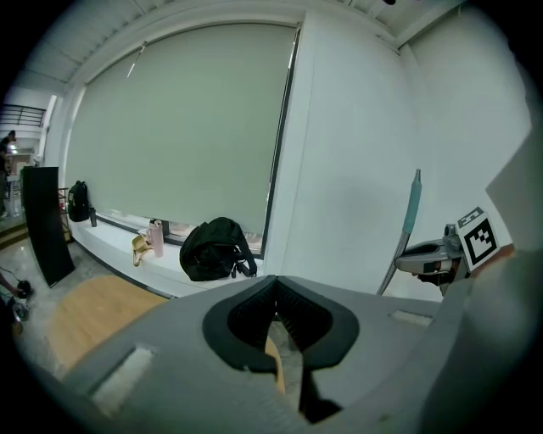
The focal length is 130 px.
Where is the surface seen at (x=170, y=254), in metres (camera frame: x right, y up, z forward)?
(-0.781, -0.302, 0.797)

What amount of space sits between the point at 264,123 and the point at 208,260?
0.89 m

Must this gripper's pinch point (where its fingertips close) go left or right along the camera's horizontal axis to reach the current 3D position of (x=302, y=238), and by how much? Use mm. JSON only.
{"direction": "right", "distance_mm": 150}

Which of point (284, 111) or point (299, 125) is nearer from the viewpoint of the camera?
point (299, 125)

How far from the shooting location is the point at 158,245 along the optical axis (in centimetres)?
72.5

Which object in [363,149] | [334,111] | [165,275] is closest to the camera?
[334,111]

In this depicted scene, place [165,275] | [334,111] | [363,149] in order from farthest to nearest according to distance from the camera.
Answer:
1. [165,275]
2. [363,149]
3. [334,111]

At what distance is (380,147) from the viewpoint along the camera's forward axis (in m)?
0.57

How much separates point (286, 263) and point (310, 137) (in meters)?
0.68

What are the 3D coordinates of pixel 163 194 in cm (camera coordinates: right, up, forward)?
(-81.1, 15.3, 77.3)

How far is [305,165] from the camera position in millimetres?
591

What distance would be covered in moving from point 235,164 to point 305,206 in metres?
0.50

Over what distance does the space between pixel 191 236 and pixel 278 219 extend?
18.34 inches

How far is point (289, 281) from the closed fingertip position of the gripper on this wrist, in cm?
1.7

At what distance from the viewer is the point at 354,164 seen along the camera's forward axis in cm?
59.2

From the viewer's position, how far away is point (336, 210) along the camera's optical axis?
0.64 meters

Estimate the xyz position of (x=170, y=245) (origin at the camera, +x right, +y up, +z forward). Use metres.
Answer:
(-0.872, -0.260, 0.912)

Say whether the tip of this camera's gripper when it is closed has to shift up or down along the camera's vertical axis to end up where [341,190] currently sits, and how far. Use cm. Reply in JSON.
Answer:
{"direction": "up", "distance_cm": 18.4}

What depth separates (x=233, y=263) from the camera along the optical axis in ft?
2.43

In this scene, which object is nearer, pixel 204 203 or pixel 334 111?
pixel 334 111

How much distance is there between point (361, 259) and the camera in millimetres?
719

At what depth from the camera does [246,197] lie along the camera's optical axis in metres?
0.82

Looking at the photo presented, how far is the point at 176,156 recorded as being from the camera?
721 mm

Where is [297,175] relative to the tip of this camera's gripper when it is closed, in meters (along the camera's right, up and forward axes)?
(0.108, 0.245, 0.480)

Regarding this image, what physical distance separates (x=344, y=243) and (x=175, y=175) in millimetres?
1191

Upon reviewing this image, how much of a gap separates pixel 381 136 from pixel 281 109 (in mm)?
651
